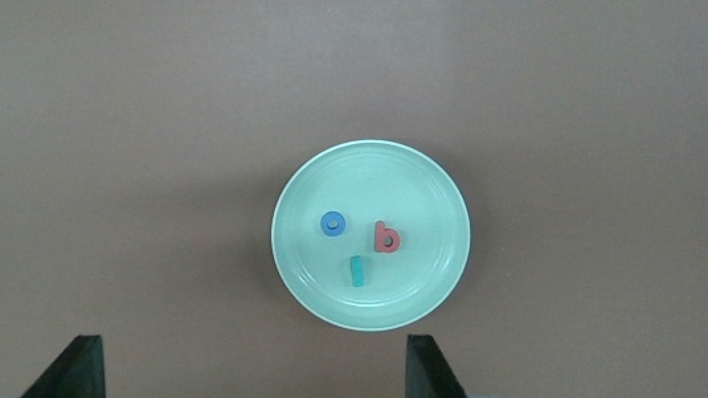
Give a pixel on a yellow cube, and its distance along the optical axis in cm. I can't tell, because I don't see any yellow cube.
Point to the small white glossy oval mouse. I can't tell, because I don't see any small white glossy oval mouse.
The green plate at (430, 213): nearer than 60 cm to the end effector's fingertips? Yes.
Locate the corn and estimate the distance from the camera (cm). I can't spot any corn.
